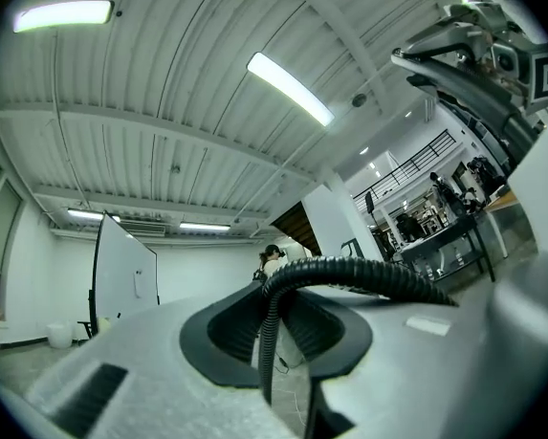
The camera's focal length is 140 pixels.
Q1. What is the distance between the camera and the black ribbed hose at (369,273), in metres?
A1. Approximately 0.08 metres

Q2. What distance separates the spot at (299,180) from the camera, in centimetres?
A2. Approximately 307 centimetres

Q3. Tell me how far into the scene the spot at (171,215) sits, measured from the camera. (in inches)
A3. Approximately 113 inches

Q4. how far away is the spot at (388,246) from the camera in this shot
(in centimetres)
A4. Approximately 336 centimetres

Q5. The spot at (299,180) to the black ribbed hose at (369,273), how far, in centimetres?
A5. Approximately 316 centimetres

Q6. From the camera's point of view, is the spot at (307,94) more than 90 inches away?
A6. No

